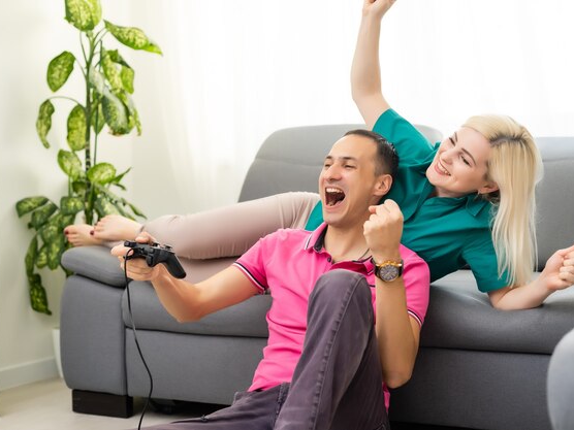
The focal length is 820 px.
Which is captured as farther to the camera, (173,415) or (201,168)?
(201,168)

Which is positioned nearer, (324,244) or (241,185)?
(324,244)

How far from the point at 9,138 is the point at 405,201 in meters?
1.74

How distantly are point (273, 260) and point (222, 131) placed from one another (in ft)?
6.23

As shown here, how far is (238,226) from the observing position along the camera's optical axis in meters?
2.37

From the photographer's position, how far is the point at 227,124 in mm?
3688

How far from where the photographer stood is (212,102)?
3724 millimetres

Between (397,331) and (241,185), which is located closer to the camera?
(397,331)

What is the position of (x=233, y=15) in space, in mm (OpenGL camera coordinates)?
(-235, 879, -3636)

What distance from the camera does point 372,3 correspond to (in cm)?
210

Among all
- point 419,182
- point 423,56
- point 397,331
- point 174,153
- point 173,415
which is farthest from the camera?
point 174,153

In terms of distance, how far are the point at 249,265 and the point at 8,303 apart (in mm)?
1572

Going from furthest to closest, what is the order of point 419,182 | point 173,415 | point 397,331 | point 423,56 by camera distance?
point 423,56, point 173,415, point 419,182, point 397,331

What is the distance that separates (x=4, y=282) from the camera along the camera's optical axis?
3109 mm

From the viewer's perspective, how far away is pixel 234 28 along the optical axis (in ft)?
11.9

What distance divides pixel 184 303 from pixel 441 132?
158cm

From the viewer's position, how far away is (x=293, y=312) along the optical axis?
1.81m

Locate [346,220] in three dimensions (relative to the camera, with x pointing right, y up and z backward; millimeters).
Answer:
(133, -12, -1843)

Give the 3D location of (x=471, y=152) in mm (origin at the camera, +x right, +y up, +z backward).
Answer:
(425, 145, -1908)

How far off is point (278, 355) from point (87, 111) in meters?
1.78

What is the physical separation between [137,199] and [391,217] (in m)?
2.50

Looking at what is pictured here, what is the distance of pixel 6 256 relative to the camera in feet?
10.2

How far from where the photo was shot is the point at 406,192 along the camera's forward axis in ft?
6.65
